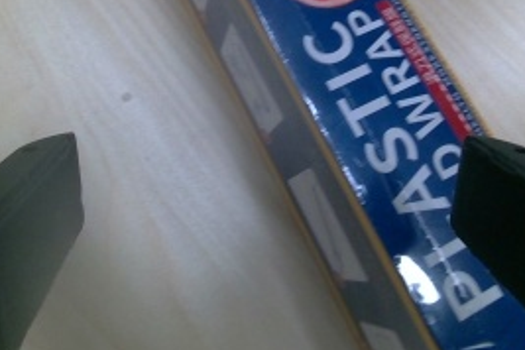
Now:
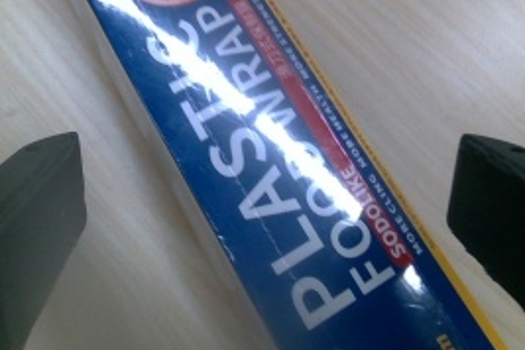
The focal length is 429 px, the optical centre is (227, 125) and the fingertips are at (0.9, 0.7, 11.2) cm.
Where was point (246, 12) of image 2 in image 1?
[394, 19]
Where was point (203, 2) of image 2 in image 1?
[354, 6]
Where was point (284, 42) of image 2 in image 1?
[427, 49]
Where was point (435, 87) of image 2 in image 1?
[519, 102]
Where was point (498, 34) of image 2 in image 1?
out of view
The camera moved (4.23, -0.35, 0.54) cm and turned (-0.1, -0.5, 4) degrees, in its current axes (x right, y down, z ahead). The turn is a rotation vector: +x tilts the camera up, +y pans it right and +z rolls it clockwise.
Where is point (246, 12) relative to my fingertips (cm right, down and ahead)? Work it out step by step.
In image 1: (394, 19)
Lens distortion: small
Without the rotation = (394, 19) rotated by (0.1, 0.5, -4) degrees = (391, 6)
Parallax in x = 391 - 246 = 145 px
Pixels from centre = 391 - 227 = 164 px
Depth = (focal length * move right - pixels from centre * move ahead) / parallax = (429 * 4.23 - 164 * 0.54) / 145 = (1814.67 - 88.56) / 145 = 1726.11 / 145 = 11.9 cm
Right of the camera = (x - centre x) * depth / focal length = (246 - 227) * 11.9 / 429 = 0.5 cm
Down from the camera = (y - centre y) * depth / focal length = (12 - 125) * 11.9 / 429 = -3.1 cm
From the fingertips = (right, down, depth) - fingertips = (0.5, -3.1, 11.9) - (0.9, 0.7, 11.2) = (-0.4, -3.8, 0.7) cm
Between the fingers? no
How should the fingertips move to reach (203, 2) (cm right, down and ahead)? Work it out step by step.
In image 1: (354, 6)
Lens distortion: small
Without the rotation = (354, 6) rotated by (0.1, 0.5, -4) degrees = (349, -4)
Parallax in x = 349 - 203 = 146 px
Pixels from centre = 349 - 227 = 122 px
Depth = (focal length * move right - pixels from centre * move ahead) / parallax = (429 * 4.23 - 122 * 0.54) / 146 = (1814.67 - 65.88) / 146 = 1748.79 / 146 = 12.0 cm
Right of the camera = (x - centre x) * depth / focal length = (203 - 227) * 12.0 / 429 = -0.7 cm
Down from the camera = (y - centre y) * depth / focal length = (2 - 125) * 12.0 / 429 = -3.4 cm
From the fingertips = (right, down, depth) - fingertips = (-0.7, -3.4, 12.0) - (0.9, 0.7, 11.2) = (-1.6, -4.1, 0.8) cm
Between the fingers? no
